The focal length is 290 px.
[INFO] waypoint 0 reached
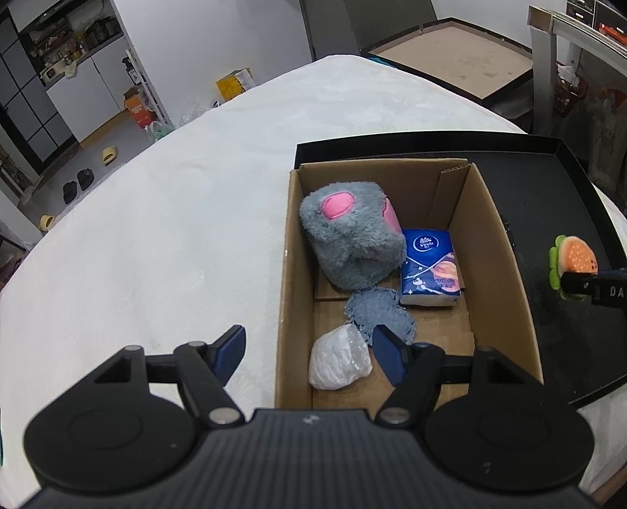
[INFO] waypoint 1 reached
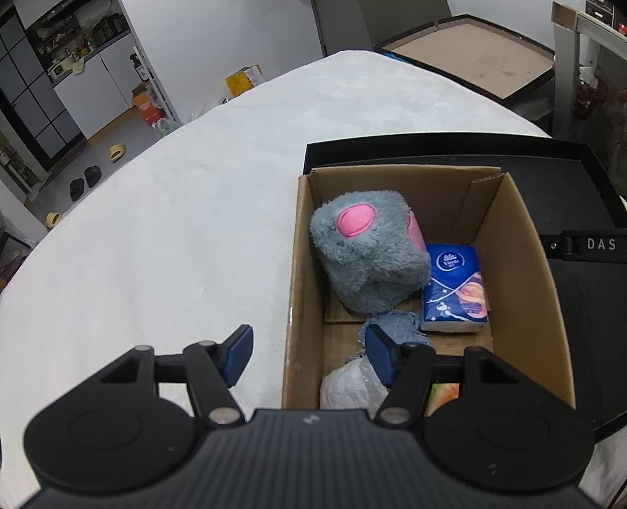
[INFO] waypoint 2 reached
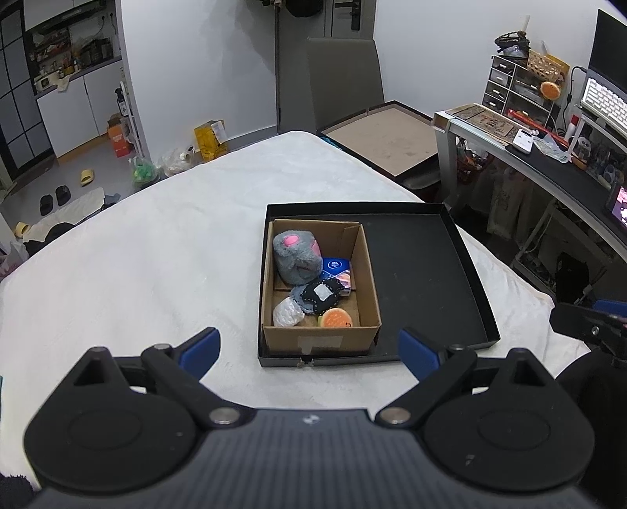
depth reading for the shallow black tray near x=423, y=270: 547 mm
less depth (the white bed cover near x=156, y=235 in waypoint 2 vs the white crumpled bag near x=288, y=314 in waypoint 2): the white crumpled bag
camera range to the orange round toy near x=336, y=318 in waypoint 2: 429 mm
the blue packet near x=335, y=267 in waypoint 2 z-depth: 507 mm
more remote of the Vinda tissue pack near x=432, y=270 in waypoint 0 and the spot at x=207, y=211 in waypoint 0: the spot at x=207, y=211 in waypoint 0
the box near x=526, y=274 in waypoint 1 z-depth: 152 mm
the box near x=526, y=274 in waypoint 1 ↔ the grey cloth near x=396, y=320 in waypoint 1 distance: 101 mm
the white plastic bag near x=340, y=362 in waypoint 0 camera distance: 191 mm
